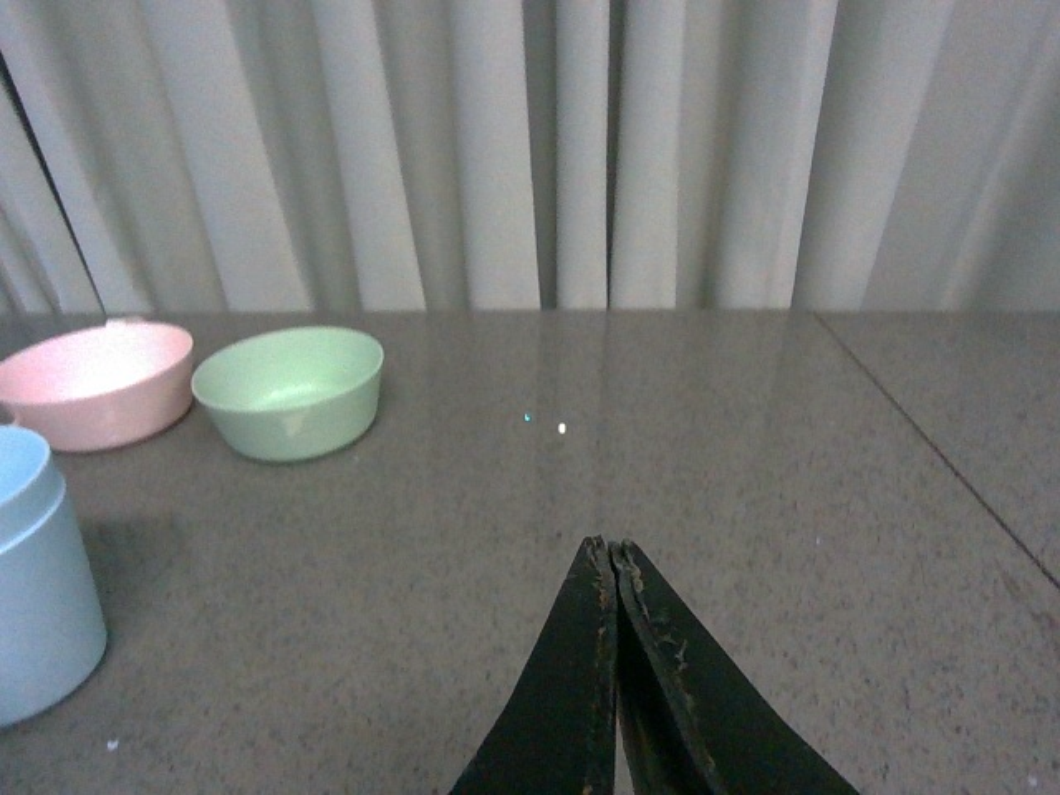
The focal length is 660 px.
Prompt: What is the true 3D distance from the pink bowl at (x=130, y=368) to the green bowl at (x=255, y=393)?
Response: Looks like 0.105 meters.

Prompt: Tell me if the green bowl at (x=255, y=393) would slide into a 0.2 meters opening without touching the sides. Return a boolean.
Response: true

